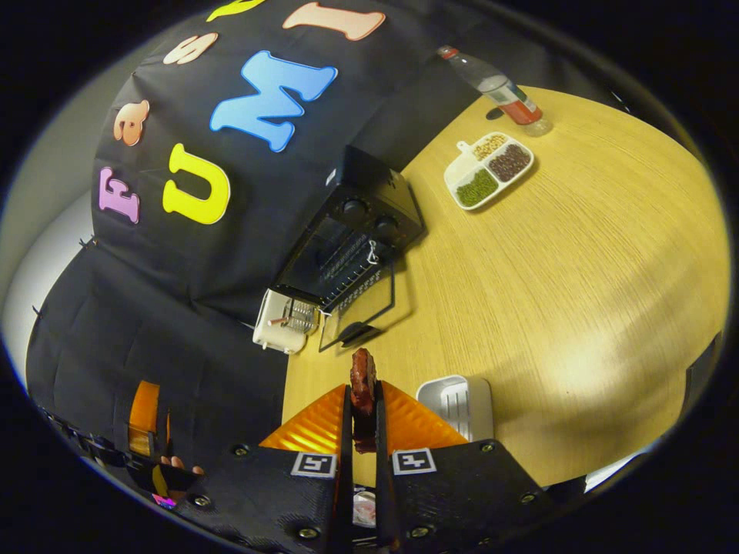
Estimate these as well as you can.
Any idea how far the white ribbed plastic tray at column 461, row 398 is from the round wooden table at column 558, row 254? My estimate is 19.8 centimetres.
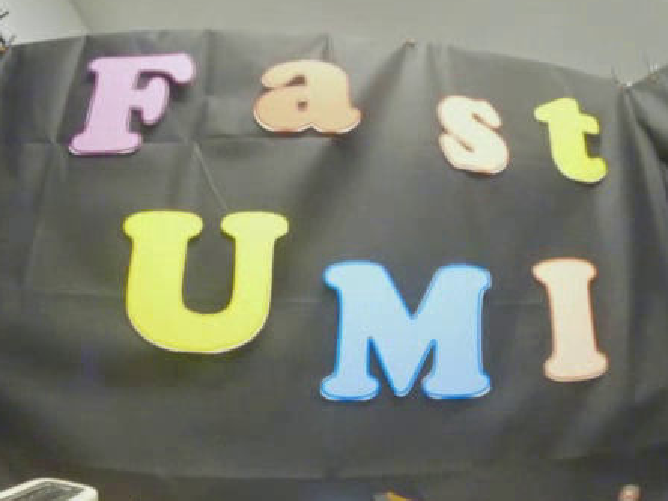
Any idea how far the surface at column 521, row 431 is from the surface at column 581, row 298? My estimate is 39.2 centimetres.
